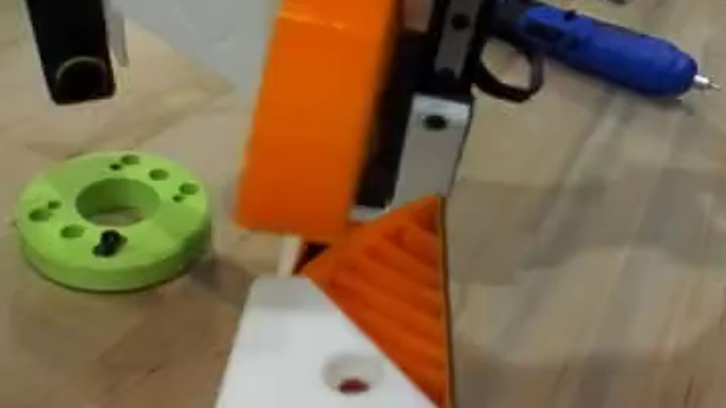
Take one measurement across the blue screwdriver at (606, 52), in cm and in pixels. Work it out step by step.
Real size ≈ 4.3 cm
Edges: (599, 75), (615, 25)
Size in the image = √((615 − 599)² + (75 − 25)²) = 52 px
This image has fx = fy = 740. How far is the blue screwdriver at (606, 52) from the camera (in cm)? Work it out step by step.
Depth = focal length × real size / size in the image = 740 × 4.3 / 52 = 61.2 cm
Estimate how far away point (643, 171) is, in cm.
54.0
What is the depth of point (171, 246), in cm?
35.2
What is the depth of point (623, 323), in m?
0.41
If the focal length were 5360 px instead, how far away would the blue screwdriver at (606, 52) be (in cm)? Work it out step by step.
Depth = focal length × real size / size in the image = 5360 × 4.3 / 52 = 443.2 cm
